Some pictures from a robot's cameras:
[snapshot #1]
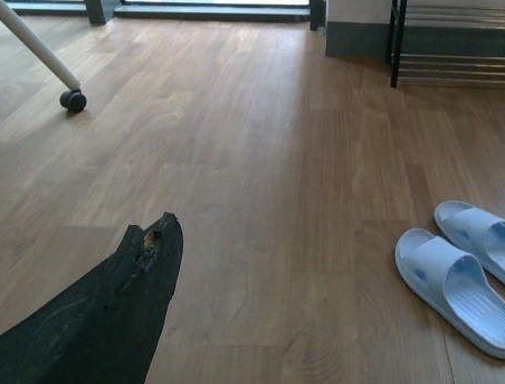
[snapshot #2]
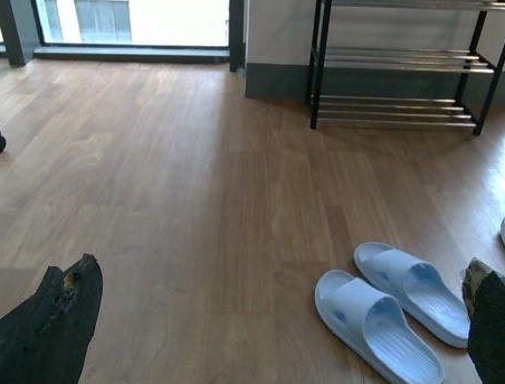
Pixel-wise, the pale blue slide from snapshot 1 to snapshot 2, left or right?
Left.
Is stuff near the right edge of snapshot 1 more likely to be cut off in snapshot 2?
No.
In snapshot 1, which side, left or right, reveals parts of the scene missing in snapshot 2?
Left.
